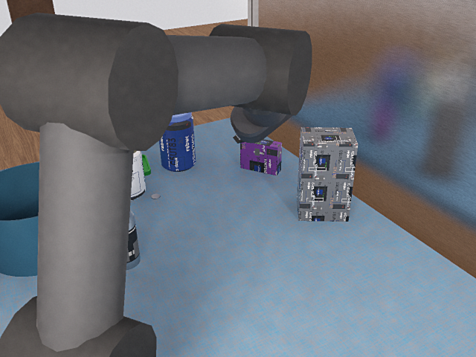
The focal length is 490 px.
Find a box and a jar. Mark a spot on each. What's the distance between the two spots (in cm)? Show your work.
Box: at (262, 156), depth ≈ 109.9 cm
Jar: at (178, 143), depth ≈ 108.7 cm
Offset across the image ≈ 18.9 cm
Depth offset = 109.9 − 108.7 = 1.2 cm
Total distance = √(offset across the image² + depth offset²) = √(18.9² + 1.2²) = 18.9 cm
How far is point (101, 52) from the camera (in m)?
0.338
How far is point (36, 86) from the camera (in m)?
0.358
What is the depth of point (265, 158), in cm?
109.9
